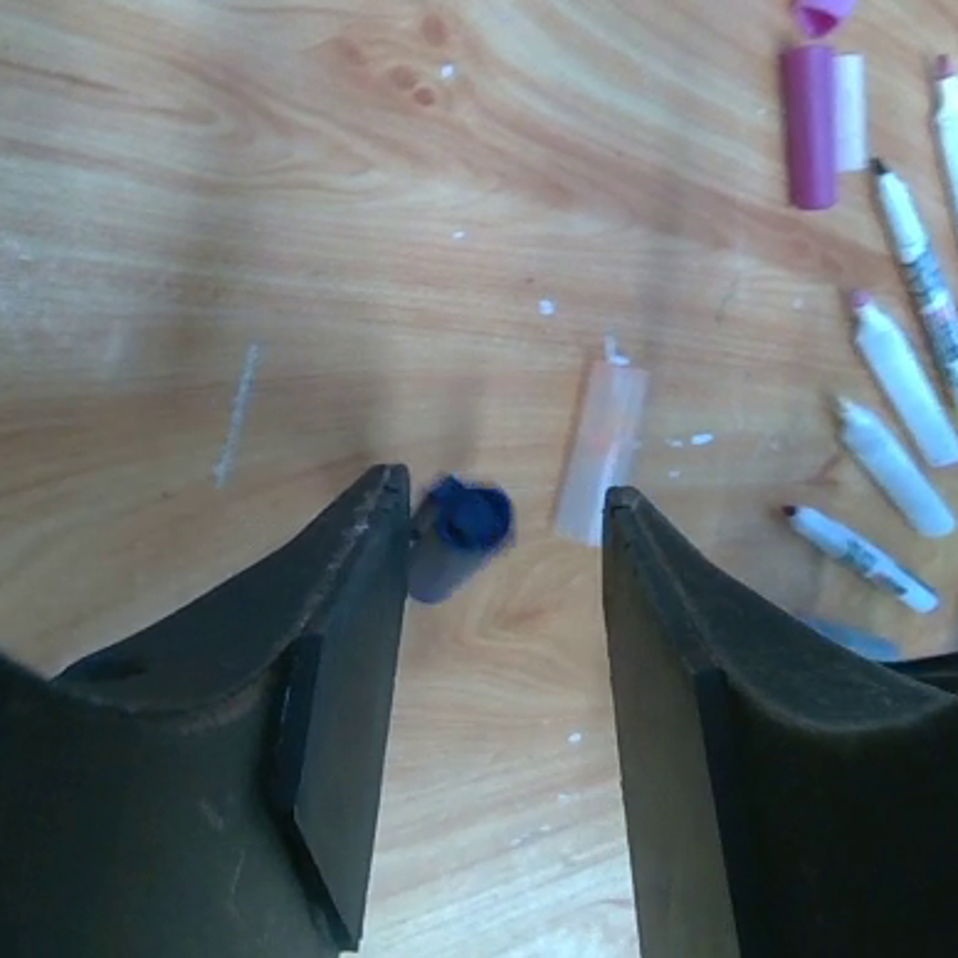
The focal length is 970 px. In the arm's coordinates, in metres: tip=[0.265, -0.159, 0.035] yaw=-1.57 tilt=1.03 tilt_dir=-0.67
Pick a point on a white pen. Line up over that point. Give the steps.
White pen: at (922, 270)
Where the gripper would land: (379, 465)
Offset right in the picture ≈ 0.210 m
Offset up in the picture ≈ 0.035 m
Picture right, in the arm's axes = (cos(yaw), sin(yaw)) = (cos(-1.57), sin(-1.57)) = (0.001, -1.000)
Picture up, in the arm's axes = (-sin(yaw), cos(yaw)) = (1.000, 0.001)
Move = offset right * picture right + offset up * picture up = 0.210 * (0.001, -1.000) + 0.035 * (1.000, 0.001) = (0.035, -0.210) m
New position = tip + move = (0.265, -0.159) + (0.035, -0.210) = (0.300, -0.369) m
Length of the move = sqrt(0.035^2 + (-0.210)^2) = 0.213 m
Lined up to begin with (within 0.02 m)? 0.213 >= 0.02, so no
